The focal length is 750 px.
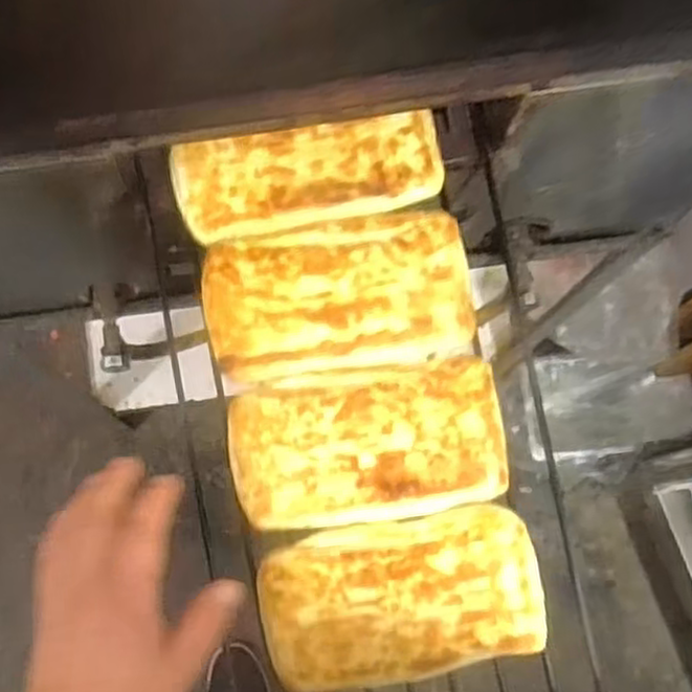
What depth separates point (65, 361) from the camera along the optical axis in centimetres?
128.7

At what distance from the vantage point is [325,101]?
0.47 m

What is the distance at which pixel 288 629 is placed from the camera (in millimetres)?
439

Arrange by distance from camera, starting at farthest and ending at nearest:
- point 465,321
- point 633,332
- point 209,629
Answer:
point 633,332 > point 465,321 > point 209,629

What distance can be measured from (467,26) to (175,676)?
416 millimetres

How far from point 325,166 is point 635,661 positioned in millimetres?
1149

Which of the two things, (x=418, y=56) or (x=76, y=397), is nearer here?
(x=418, y=56)

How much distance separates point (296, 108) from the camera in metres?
0.47

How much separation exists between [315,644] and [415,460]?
128 millimetres

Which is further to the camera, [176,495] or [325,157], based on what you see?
[325,157]

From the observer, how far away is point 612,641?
4.262 ft

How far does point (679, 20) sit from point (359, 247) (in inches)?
8.28

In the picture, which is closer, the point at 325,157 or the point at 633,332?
the point at 325,157

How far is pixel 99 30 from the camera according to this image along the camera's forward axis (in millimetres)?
500

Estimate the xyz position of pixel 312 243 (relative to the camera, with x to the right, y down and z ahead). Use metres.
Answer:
(-0.025, -0.062, 0.504)

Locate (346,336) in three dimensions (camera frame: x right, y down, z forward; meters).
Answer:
(-0.003, -0.003, 0.488)

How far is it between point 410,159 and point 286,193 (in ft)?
0.27

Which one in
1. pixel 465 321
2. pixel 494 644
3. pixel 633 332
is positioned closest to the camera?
pixel 494 644

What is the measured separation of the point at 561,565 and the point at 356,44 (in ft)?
3.50

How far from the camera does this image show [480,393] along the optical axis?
48.5 centimetres

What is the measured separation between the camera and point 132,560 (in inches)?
15.27

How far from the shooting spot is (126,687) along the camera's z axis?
14.02 inches

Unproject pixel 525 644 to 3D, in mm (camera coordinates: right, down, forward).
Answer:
(107, 181, 446)
